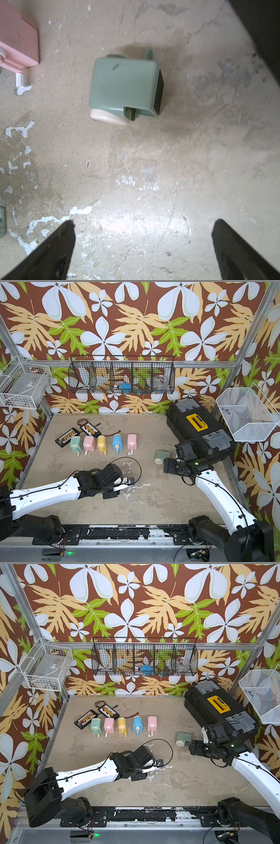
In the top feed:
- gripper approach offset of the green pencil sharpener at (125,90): 10.9 cm
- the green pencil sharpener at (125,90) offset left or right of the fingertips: Left by 2.0 cm
